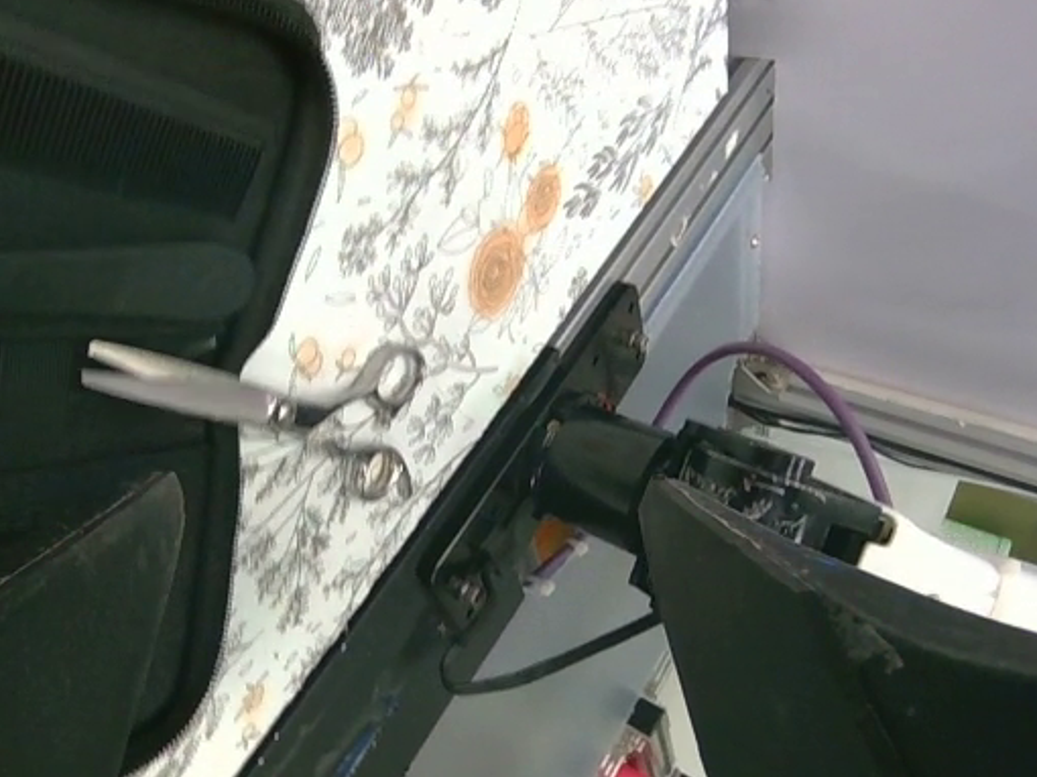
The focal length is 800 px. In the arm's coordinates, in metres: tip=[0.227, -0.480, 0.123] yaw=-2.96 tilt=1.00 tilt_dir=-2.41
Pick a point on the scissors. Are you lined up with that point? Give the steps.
Scissors: pixel (147, 379)
Going straight down, the gripper lands at: (124, 378)
Gap right in the image ≈ 0.007 m
Gap up in the image ≈ -0.002 m
Image right, in the arm's axes = (cos(yaw), sin(yaw)) = (cos(-2.96), sin(-2.96)) = (-0.984, -0.181)
Image up, in the arm's axes = (-sin(yaw), cos(yaw)) = (0.181, -0.984)
Move = gap right * image right + gap up * image up = 0.007 * (-0.984, -0.181) + (-0.002) * (0.181, -0.984) = (-0.007, 0.001) m
Goal = tip + move = (0.227, -0.480) + (-0.007, 0.001) = (0.220, -0.479) m
Length of the move = sqrt((-0.007)^2 + 0.001^2) = 0.007 m
Lined up (within 0.02 m)? 0.007 < 0.02, so yes
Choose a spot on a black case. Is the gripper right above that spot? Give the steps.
Black case: pixel (62, 125)
Going straight down, the gripper lands at: (124, 378)
Gap right in the image ≈ -0.011 m
Gap up in the image ≈ 0.062 m
Image right, in the arm's axes = (cos(yaw), sin(yaw)) = (cos(-2.96), sin(-2.96)) = (-0.984, -0.181)
Image up, in the arm's axes = (-sin(yaw), cos(yaw)) = (0.181, -0.984)
Move = gap right * image right + gap up * image up = -0.011 * (-0.984, -0.181) + 0.062 * (0.181, -0.984) = (0.022, -0.059) m
Goal = tip + move = (0.227, -0.480) + (0.022, -0.059) = (0.249, -0.539) m
Length of the move = sqrt(0.022^2 + (-0.059)^2) = 0.063 m
Lined up (within 0.02 m)? 0.063 >= 0.02, so no
